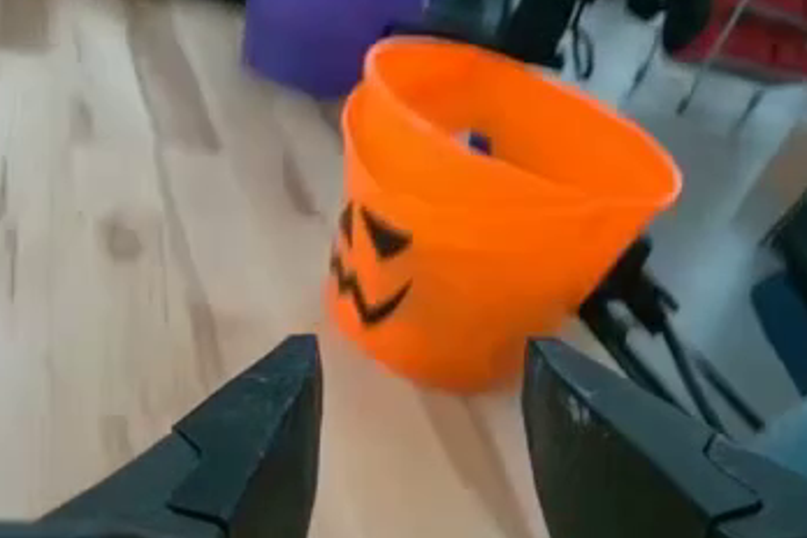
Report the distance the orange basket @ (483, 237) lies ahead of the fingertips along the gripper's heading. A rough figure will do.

Close to 0.17m.

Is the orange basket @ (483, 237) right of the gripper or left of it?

Hmm, right.

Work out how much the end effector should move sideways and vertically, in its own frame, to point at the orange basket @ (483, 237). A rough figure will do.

Move 0.03m to the right and 0.04m down.

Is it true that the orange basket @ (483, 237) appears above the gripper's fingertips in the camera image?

Yes.

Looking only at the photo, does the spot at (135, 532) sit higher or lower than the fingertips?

In the photo, the spot at (135, 532) appears lower than the fingertips.

